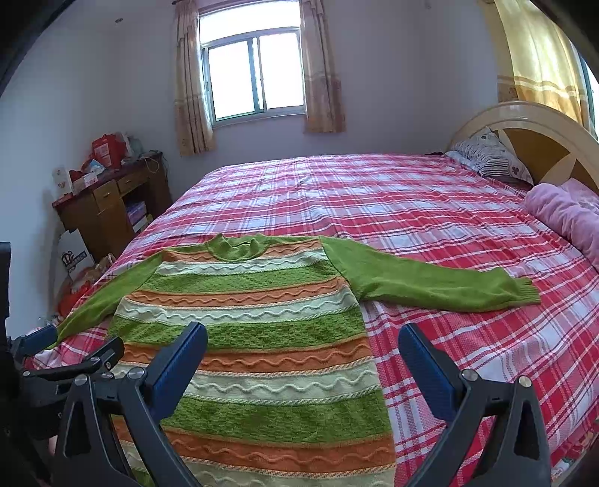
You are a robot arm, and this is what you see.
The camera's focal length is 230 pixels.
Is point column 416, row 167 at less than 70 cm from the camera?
No
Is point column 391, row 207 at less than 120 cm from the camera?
Yes
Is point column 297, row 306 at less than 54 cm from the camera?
Yes
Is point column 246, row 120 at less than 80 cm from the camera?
No
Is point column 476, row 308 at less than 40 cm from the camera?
Yes
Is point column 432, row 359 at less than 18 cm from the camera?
Yes
